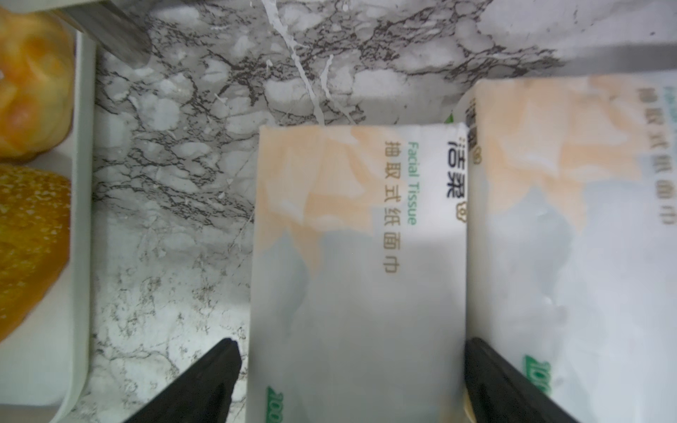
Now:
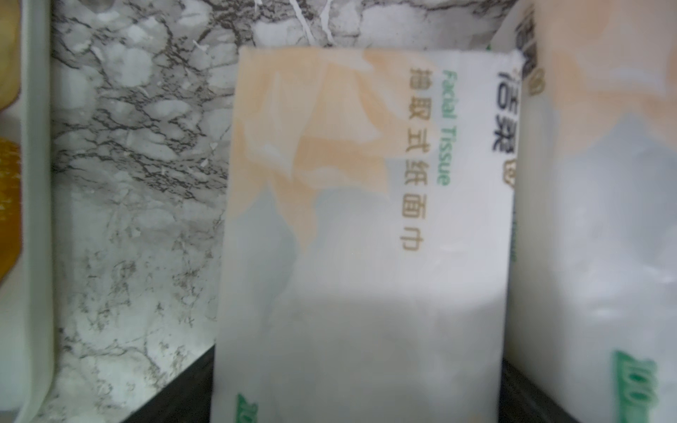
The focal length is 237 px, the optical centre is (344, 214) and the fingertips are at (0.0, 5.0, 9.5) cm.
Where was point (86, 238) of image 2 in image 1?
[119, 257]
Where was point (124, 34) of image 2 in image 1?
[157, 86]
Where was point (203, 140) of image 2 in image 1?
[221, 176]
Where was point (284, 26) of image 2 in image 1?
[290, 85]
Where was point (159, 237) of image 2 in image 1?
[181, 257]
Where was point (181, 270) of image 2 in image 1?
[200, 286]
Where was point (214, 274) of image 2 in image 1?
[228, 289]
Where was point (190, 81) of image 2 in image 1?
[211, 127]
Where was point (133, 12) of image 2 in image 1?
[165, 69]
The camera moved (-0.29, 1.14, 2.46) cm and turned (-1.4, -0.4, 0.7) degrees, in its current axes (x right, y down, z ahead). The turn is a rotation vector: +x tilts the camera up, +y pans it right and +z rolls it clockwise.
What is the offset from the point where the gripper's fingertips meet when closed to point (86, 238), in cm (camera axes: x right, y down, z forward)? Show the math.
Match in image 1: (119, 257)
Lens distortion: small
Corrected for the turn = (119, 257) rotated by (1.4, 0.4, -0.7) degrees = (124, 253)
Disparity in x = 124 − 86 = 38 px
Pixels from centre = 124 − 344 = -220 px
Depth = (focal length × move right − pixels from centre × move ahead) / disparity = (237 × (-0.29) − (-220) × 2.46) / 38 = (-68.73 − (-541.2)) / 38 = 472.47 / 38 = 12.4 cm
Right of the camera = (x − centre x) × depth / focal length = (86 − 344) × 12.4 / 237 = -13.5 cm
Down from the camera = (y − centre y) × depth / focal length = (238 − 214) × 12.4 / 237 = 1.3 cm
From the fingertips = (right, down, depth) − fingertips = (-13.5, 1.3, 12.4) − (0.0, 5.0, 9.5) = (-13.5, -3.7, 2.9) cm
Would closing now pinch that exact spot? no
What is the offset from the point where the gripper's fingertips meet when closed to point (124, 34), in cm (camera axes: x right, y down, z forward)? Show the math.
Match in image 1: (157, 86)
Lens distortion: small
Corrected for the turn = (157, 86) rotated by (1.4, 0.4, -0.7) degrees = (156, 81)
Disparity in y = 81 − 34 = 47 px
Pixels from centre = 81 − 214 = -133 px
Depth = (focal length × move down − pixels from centre × move ahead) / disparity = (237 × 1.14 − (-133) × 2.46) / 47 = (270.18 − (-327.18)) / 47 = 597.36 / 47 = 12.7 cm
Right of the camera ≈ -11.9 cm
Down from the camera ≈ -9.1 cm
From the fingertips = (right, down, depth) − fingertips = (-11.9, -9.1, 12.7) − (0.0, 5.0, 9.5) = (-11.9, -14.1, 3.2) cm
Would closing now pinch that exact spot? no
